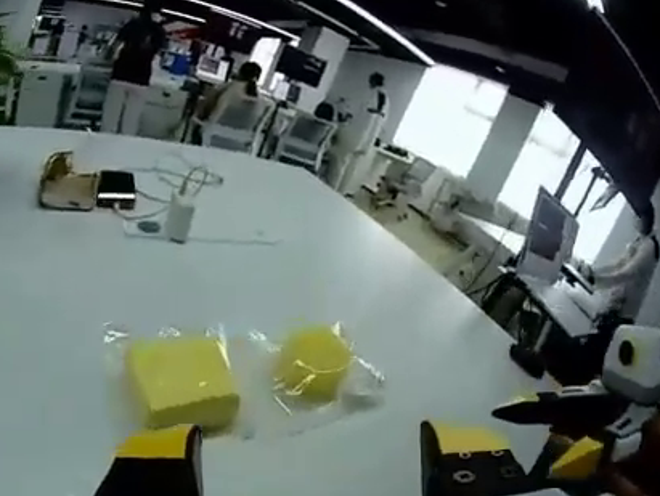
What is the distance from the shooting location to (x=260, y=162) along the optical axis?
115.7 centimetres

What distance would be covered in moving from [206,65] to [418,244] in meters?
3.133

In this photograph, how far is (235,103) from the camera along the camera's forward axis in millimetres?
2437

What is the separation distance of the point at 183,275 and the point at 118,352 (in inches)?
6.70

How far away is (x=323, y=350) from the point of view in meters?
0.359

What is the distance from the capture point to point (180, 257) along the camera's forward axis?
46.5cm

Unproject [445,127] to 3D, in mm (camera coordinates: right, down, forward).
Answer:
(1929, -2012, 5185)

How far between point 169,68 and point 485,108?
5.073 metres

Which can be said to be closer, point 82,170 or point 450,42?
point 82,170

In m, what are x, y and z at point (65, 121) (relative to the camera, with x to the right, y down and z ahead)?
(-2.276, -1.161, 2.142)

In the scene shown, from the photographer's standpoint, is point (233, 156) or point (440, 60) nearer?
point (233, 156)

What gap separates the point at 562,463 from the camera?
0.155 m

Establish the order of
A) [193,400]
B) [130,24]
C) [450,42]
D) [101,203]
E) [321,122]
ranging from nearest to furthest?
[193,400] → [101,203] → [130,24] → [321,122] → [450,42]

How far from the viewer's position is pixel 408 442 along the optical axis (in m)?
0.331

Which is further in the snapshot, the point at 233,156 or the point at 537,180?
the point at 537,180

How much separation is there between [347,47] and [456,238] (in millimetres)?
4604

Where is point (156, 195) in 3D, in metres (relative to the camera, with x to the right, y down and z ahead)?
(-0.341, -0.109, 0.605)

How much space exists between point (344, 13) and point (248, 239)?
5.943m

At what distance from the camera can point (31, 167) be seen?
0.482 meters

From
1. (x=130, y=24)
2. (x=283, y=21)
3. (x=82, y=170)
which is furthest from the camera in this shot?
(x=283, y=21)

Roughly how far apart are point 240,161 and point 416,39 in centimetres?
493.4

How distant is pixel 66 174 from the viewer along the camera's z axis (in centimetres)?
41.2

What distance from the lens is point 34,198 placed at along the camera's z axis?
1.348ft
